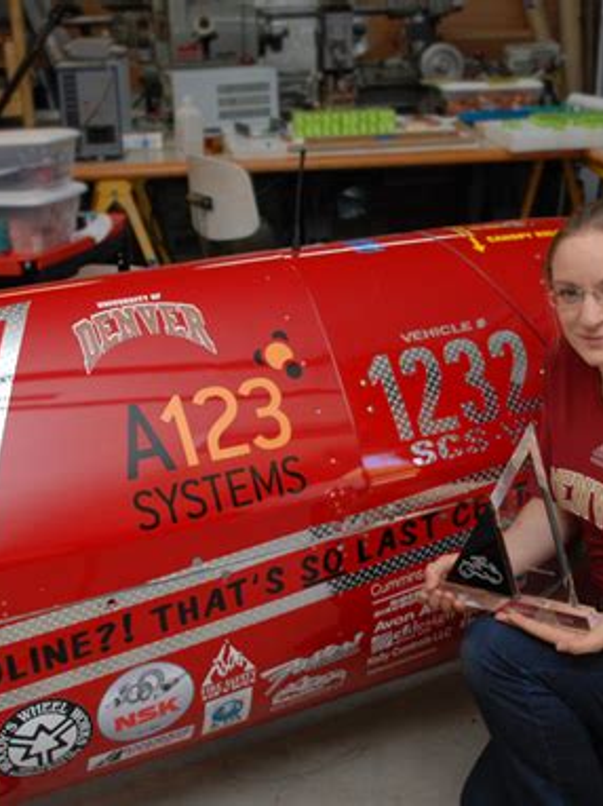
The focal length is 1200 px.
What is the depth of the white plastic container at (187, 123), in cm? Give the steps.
Opposite edges: (187, 96), (190, 156)
Real size ≈ 20.1 cm
Size in pixels = √((190 − 187)² + (156 − 96)²) = 60 px
Distance from the camera = focal length × real size ÷ size in pixels = 1200 × 20.1 ÷ 60 = 402.0 cm
